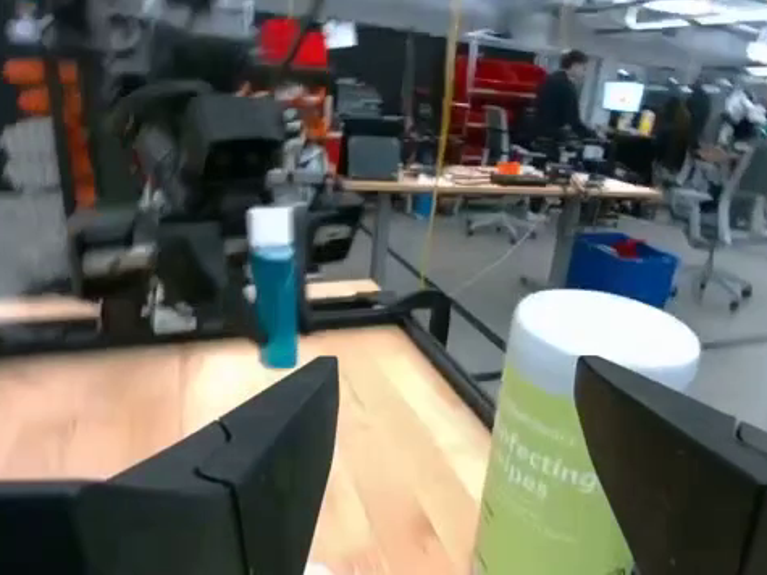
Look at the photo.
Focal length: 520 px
Relative to the TCP, is the white cap at <268, 218> off to the right? Return a boolean.
false
